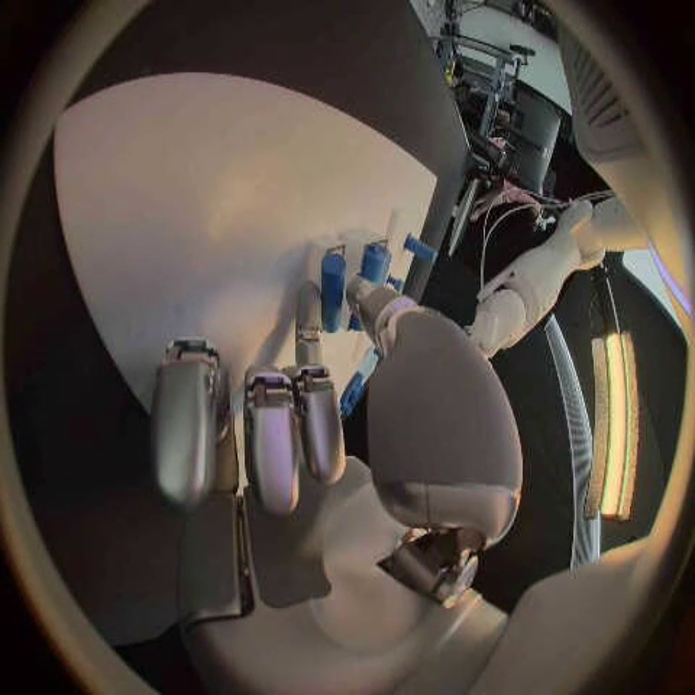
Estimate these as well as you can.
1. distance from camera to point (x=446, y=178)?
12.3 in
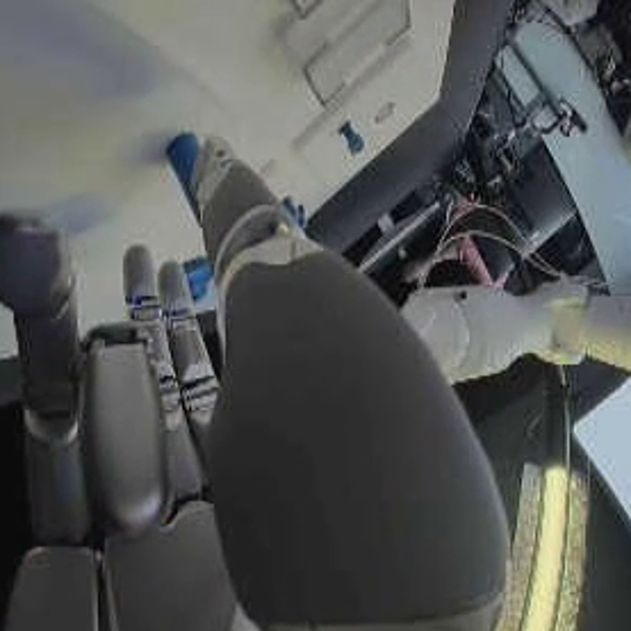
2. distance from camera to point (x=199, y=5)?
3.5 in
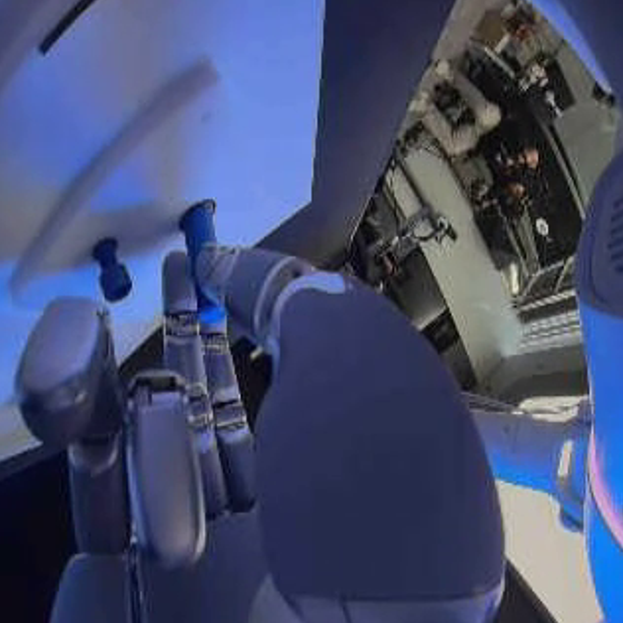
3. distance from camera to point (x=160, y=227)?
4.6 in
